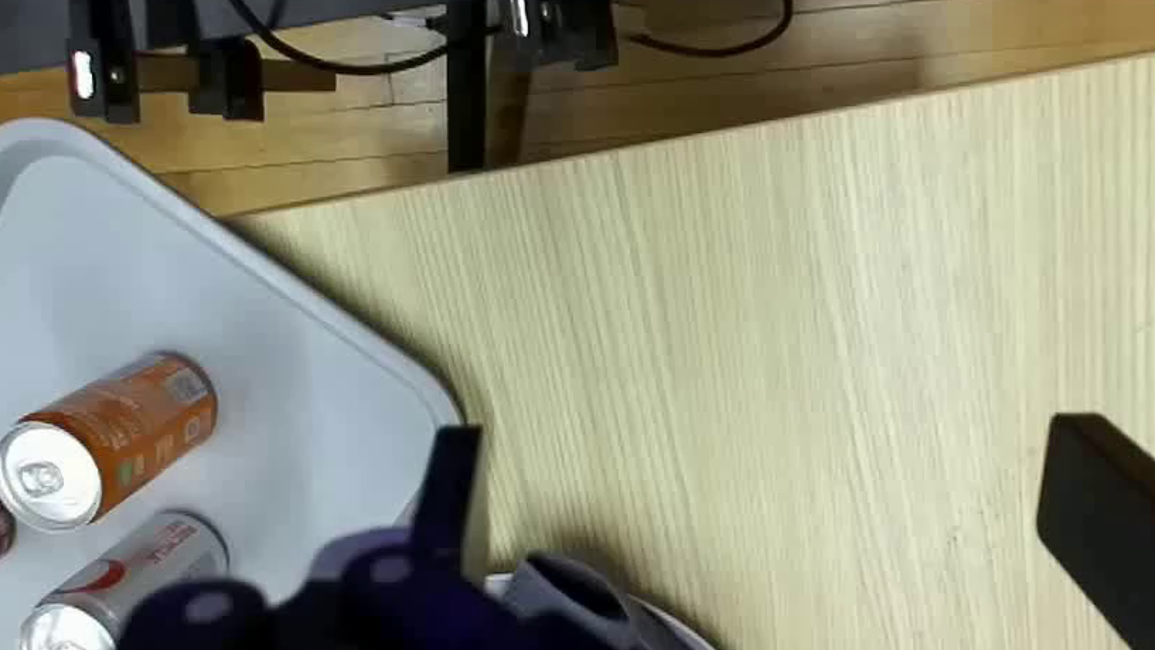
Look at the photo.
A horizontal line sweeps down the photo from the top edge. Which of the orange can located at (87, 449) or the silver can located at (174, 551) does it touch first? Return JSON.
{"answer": "the orange can"}

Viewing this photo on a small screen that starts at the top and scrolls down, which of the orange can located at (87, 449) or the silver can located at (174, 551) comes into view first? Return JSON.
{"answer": "the orange can"}

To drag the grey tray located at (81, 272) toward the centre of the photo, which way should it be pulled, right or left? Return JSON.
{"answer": "right"}

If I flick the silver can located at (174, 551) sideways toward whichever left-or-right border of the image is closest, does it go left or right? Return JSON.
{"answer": "left"}

